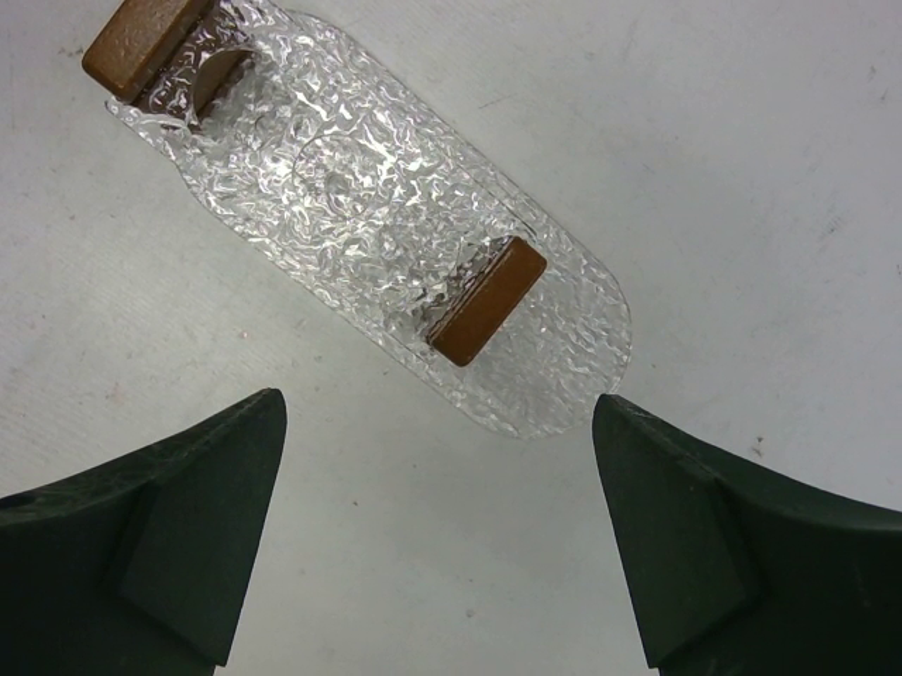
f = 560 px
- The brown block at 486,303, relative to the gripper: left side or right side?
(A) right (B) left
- A
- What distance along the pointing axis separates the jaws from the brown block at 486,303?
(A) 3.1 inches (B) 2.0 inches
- A
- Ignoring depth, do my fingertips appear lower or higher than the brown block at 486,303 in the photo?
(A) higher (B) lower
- B
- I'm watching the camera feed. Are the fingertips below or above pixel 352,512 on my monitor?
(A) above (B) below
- A
